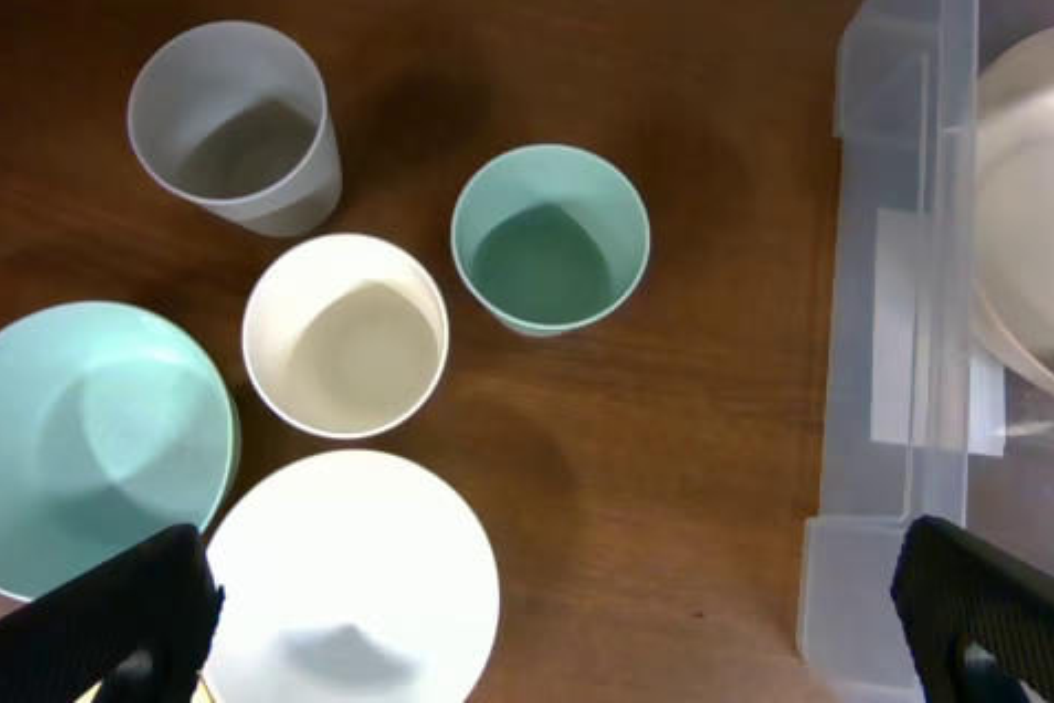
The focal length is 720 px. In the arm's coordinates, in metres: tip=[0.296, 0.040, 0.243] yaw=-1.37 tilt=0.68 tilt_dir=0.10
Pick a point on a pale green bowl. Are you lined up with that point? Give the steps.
Pale green bowl: at (82, 425)
Where the gripper would land if lowered vertically: (517, 495)
Gap right in the image ≈ -0.202 m
Gap up in the image ≈ 0.030 m
Image right, in the arm's axes = (cos(yaw), sin(yaw)) = (cos(-1.37), sin(-1.37)) = (0.199, -0.980)
Image up, in the arm's axes = (-sin(yaw), cos(yaw)) = (0.980, 0.199)
Move = gap right · image right + gap up · image up = -0.202 · (0.199, -0.980) + 0.030 · (0.980, 0.199) = (-0.011, 0.204) m
Target = tip + move = (0.296, 0.040) + (-0.011, 0.204) = (0.285, 0.244) m
Length of the move = √((-0.011)² + 0.204²) = 0.204 m
Lined up (within 0.02 m)? 0.204 ≥ 0.02, so no
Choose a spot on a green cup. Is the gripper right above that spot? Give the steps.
Green cup: at (549, 213)
Where the gripper would land if lowered vertically: (517, 495)
Gap right in the image ≈ 0.011 m
Gap up in the image ≈ 0.134 m
Image right, in the arm's axes = (cos(yaw), sin(yaw)) = (cos(-1.37), sin(-1.37)) = (0.199, -0.980)
Image up, in the arm's axes = (-sin(yaw), cos(yaw)) = (0.980, 0.199)
Move = gap right · image right + gap up · image up = 0.011 · (0.199, -0.980) + 0.134 · (0.980, 0.199) = (0.134, 0.016) m
Target = tip + move = (0.296, 0.040) + (0.134, 0.016) = (0.430, 0.056) m
Length of the move = √(0.134² + 0.016²) = 0.135 m
Lined up (within 0.02 m)? 0.135 ≥ 0.02, so no
